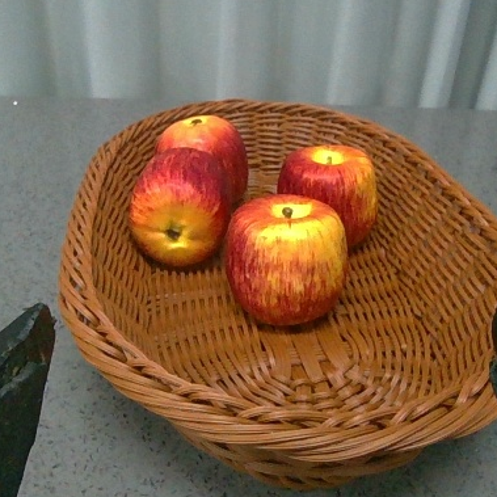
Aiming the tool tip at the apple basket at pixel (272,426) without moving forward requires 0.9 centimeters right and 8.2 centimeters down.
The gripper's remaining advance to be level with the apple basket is 3.6 centimeters.
